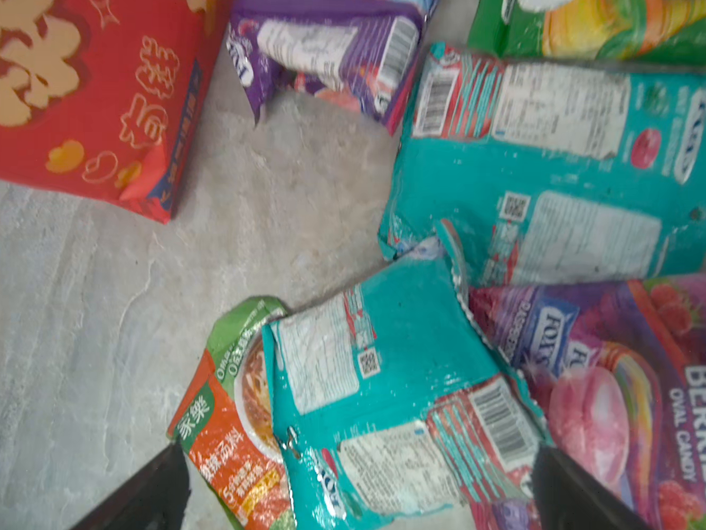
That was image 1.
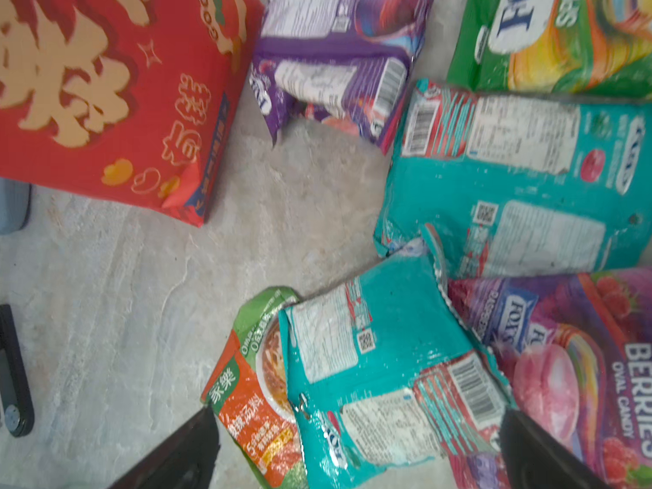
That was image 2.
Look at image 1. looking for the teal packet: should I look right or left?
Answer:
Right.
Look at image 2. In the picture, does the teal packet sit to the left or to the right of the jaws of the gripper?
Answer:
Right.
